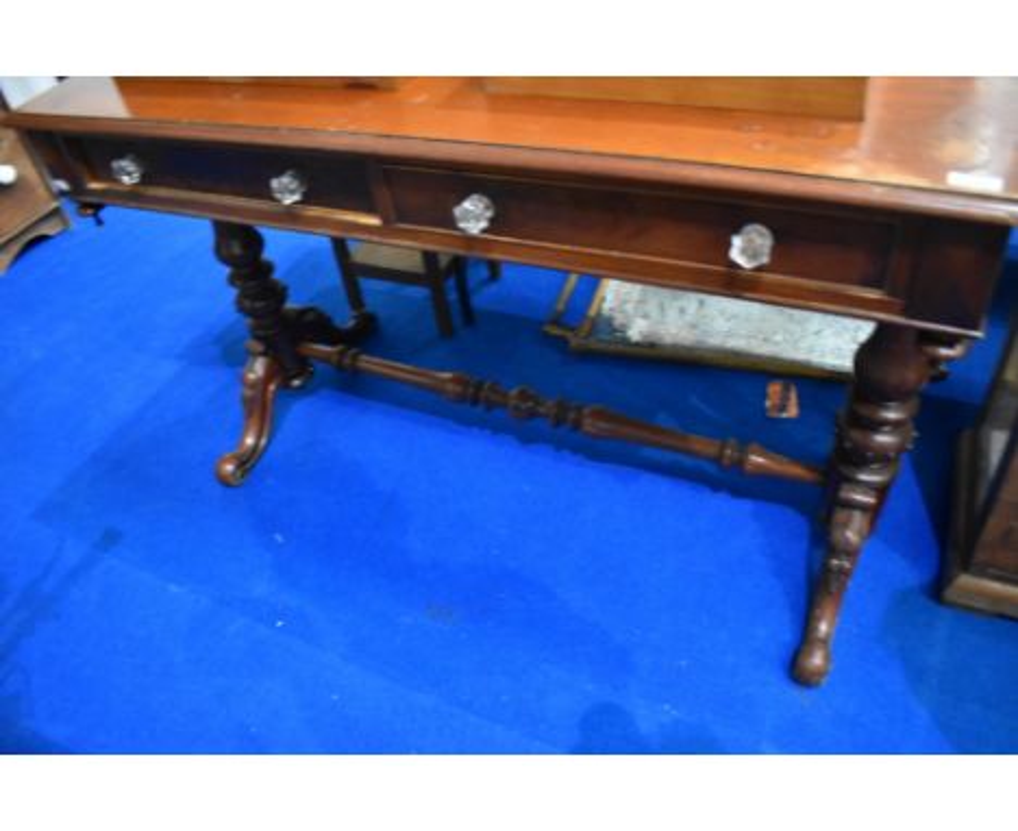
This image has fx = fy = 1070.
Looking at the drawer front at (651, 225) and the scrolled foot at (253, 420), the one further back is the scrolled foot.
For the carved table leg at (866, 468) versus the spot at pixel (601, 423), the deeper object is the spot at pixel (601, 423).
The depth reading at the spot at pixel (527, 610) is 5.2 ft.
